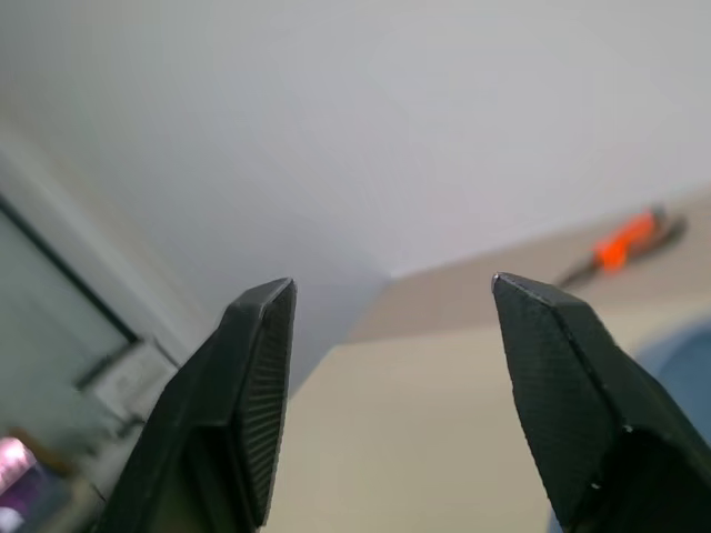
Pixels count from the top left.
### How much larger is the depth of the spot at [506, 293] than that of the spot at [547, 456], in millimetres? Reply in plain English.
20 mm farther.

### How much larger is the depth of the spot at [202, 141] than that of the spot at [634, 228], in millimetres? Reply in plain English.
408 mm farther.

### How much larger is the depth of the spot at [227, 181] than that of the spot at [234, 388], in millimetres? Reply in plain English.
880 mm farther.

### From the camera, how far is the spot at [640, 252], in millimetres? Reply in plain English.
The depth is 478 mm.

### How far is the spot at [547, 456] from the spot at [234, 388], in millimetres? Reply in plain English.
Estimated: 55 mm.

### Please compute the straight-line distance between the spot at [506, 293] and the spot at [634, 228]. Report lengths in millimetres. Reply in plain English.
I'd say 503 mm.

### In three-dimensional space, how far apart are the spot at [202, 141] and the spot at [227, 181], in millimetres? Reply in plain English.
~94 mm

